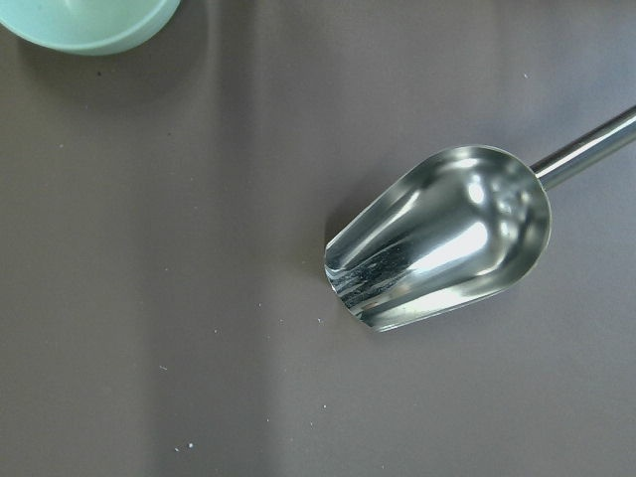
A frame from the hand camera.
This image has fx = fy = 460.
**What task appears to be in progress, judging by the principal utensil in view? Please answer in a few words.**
Possibly scooping, though none is visibly underway

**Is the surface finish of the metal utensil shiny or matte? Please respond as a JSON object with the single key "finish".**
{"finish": "shiny"}

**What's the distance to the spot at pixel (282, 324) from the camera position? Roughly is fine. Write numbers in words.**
three hundred twenty-nine millimetres

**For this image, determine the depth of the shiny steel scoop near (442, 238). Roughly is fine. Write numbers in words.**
two hundred ninety-eight millimetres

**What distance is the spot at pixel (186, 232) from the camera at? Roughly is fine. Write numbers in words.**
three hundred twenty-eight millimetres

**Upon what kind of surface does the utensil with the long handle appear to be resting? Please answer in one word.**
Tabletop

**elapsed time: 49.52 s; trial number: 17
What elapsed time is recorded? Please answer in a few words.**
49.52 s

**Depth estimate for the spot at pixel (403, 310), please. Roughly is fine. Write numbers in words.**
three hundred eight millimetres

